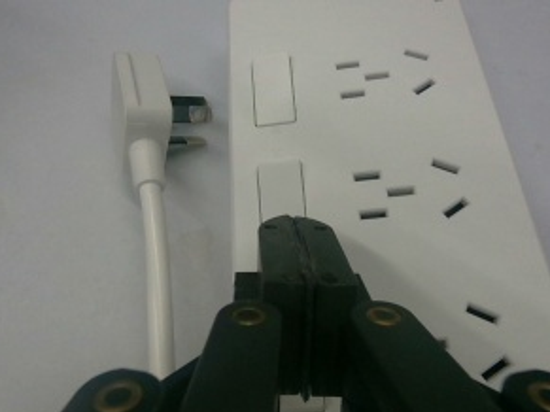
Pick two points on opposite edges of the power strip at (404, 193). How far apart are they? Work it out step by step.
True size ≈ 8.4 cm
Opposite edges: (233, 193), (522, 193)
Size in the image = 522 - 233 = 289 px
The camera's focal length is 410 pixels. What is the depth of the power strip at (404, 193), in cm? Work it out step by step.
Distance from the camera = focal length * true size / size in the image = 410 * 8.4 / 289 = 11.9 cm
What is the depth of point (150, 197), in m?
0.13
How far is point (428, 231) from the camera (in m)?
0.12
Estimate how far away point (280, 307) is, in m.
0.08
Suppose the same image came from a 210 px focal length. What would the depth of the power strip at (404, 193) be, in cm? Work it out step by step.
Distance from the camera = focal length * true size / size in the image = 210 * 8.4 / 289 = 6.1 cm
